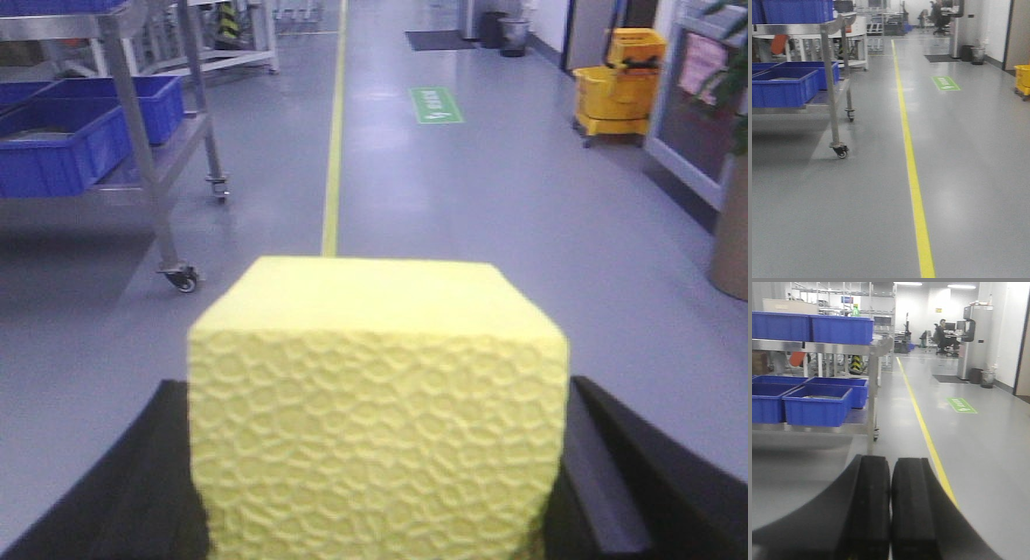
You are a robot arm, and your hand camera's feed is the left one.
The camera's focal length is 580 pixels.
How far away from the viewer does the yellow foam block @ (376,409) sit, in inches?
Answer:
3.4 in
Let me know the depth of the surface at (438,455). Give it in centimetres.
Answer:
8.9 cm
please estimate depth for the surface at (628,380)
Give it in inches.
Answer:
60.2 in
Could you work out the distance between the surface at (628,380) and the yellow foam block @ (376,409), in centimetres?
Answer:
161.8 cm
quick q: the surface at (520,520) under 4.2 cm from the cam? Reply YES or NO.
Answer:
NO
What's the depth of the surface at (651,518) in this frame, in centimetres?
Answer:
8.0 cm
